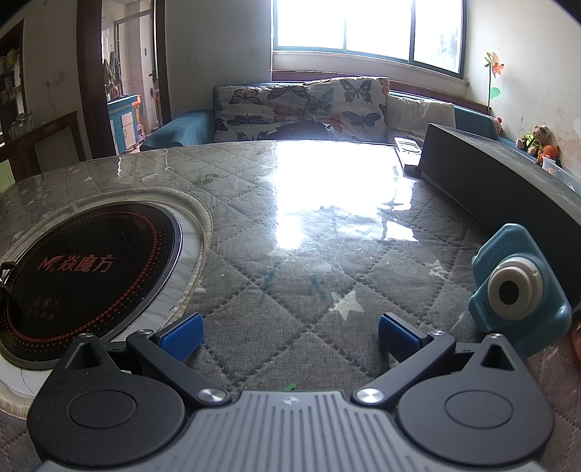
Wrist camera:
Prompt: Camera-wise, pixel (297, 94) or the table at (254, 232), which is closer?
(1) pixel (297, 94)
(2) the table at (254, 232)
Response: (2) the table at (254, 232)

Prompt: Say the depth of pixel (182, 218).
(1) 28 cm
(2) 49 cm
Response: (1) 28 cm

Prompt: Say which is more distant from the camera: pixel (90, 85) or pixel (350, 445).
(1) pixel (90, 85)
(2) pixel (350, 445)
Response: (1) pixel (90, 85)

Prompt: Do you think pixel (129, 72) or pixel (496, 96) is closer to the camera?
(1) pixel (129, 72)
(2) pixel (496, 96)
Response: (2) pixel (496, 96)

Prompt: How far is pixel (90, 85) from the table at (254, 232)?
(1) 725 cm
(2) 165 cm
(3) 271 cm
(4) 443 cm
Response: (3) 271 cm

